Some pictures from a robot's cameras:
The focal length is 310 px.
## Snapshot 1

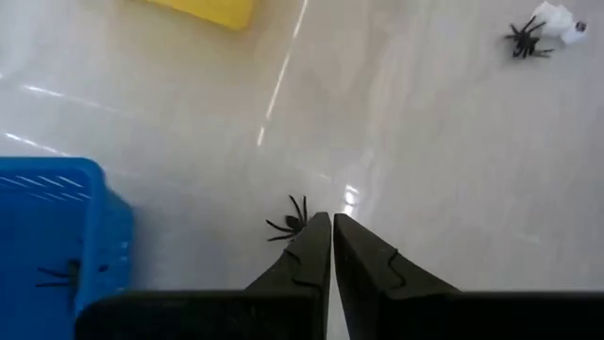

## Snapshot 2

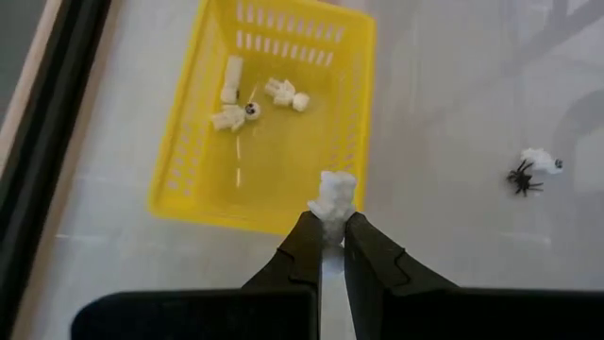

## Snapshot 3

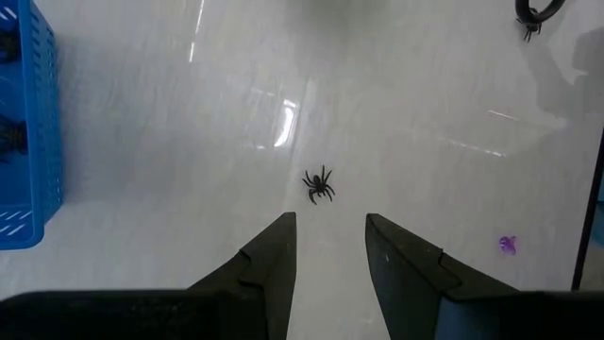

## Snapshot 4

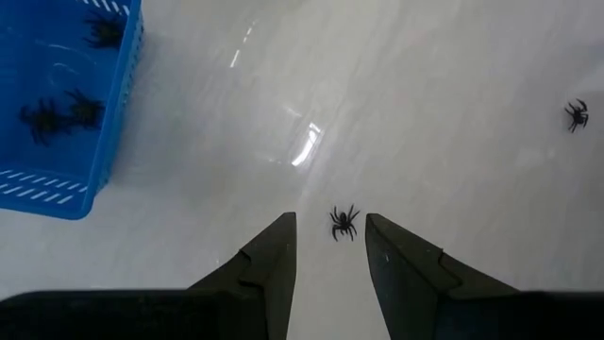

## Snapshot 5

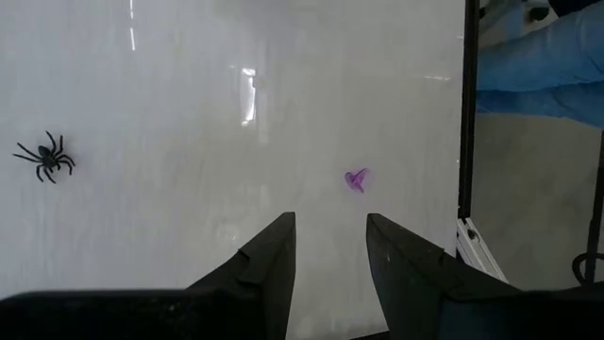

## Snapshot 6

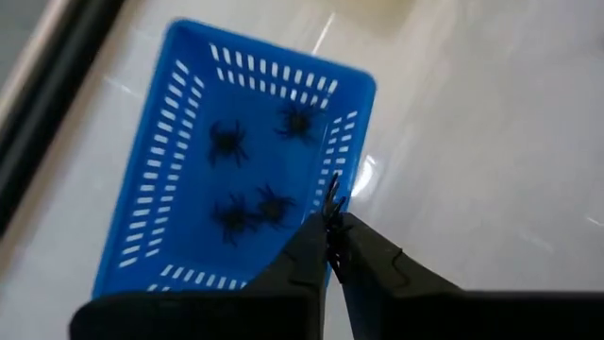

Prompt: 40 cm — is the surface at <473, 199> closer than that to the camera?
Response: Yep.

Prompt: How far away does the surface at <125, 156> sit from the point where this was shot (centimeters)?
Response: 20.7

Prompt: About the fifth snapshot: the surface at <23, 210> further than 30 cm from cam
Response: Nope.

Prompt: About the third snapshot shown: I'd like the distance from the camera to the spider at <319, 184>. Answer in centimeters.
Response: 27.4

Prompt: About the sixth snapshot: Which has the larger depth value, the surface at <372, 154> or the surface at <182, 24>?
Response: surface at <372, 154>

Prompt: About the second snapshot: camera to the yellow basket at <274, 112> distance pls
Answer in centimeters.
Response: 23.3

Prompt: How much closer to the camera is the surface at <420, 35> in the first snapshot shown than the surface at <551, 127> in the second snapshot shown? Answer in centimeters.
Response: 8.5

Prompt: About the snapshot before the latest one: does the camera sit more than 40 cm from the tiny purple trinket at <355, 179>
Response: Nope.

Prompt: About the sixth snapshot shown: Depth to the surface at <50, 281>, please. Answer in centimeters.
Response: 20.2

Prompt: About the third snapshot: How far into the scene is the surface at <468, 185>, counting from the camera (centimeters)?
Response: 31.9

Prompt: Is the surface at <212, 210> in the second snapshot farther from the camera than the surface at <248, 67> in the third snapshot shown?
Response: Nope.

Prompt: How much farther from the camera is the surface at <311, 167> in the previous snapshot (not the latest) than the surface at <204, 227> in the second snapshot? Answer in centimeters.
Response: 5.6

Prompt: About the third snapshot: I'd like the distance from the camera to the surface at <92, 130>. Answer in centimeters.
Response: 22.4

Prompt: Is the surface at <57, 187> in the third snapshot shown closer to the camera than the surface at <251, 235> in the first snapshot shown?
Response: Nope.

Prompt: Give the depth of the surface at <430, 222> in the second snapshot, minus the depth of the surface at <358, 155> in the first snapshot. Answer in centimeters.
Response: 5.9

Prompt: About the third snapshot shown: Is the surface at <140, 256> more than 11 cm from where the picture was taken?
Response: Yep.

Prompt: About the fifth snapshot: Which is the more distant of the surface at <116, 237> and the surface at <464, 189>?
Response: surface at <464, 189>

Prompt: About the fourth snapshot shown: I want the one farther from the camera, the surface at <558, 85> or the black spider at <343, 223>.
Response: surface at <558, 85>

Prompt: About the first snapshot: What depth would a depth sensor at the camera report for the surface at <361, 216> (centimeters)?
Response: 17.6

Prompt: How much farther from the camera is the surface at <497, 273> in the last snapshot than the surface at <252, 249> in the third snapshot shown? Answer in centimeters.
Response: 15.4

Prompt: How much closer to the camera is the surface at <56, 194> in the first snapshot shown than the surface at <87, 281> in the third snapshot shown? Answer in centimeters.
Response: 8.8

